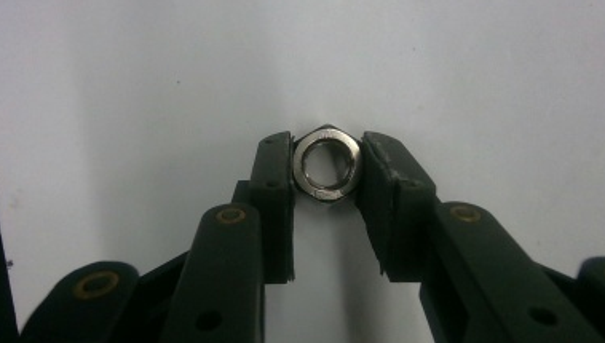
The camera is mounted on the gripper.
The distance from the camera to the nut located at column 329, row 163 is 0.10 meters.
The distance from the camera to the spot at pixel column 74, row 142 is 0.11 meters.
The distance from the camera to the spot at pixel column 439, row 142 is 0.11 meters.
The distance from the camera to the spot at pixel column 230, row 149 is 0.11 meters.
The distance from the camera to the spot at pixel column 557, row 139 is 0.11 meters.
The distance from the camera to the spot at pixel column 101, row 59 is 0.12 meters.
